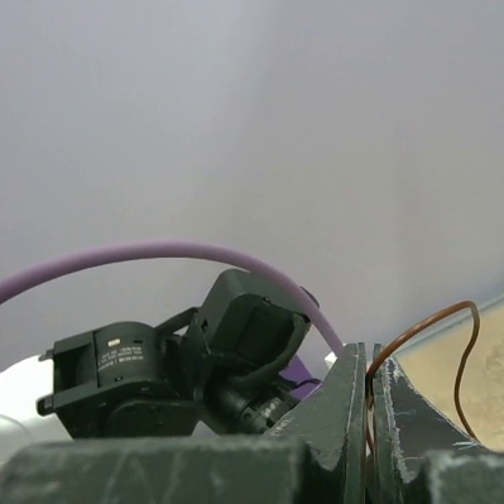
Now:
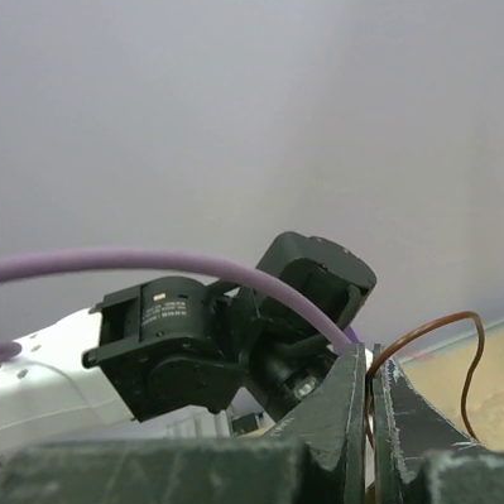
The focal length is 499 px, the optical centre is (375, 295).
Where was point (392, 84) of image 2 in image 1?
[314, 106]
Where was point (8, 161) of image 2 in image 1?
out of view
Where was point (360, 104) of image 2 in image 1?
[285, 126]
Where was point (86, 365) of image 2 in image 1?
moved
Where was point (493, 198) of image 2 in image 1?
[420, 212]
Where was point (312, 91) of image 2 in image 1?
[236, 116]
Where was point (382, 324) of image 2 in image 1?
[322, 340]
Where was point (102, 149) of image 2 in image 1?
[18, 181]
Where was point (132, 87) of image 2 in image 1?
[47, 117]
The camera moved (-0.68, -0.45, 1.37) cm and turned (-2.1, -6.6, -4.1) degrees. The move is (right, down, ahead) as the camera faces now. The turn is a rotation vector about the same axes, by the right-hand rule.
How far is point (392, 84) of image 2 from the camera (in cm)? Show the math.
Same point in image 1: (314, 106)
Lens distortion: small
Corrected for the turn = (314, 106) rotated by (2.1, 6.6, 4.1) degrees = (386, 84)
Disparity in x = 386 - 392 = -6 px, too small to triangulate
Depth: about 58.4 cm
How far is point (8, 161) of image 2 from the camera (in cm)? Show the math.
Same point in image 1: out of view, so can't triangulate
Depth: about 48.7 cm
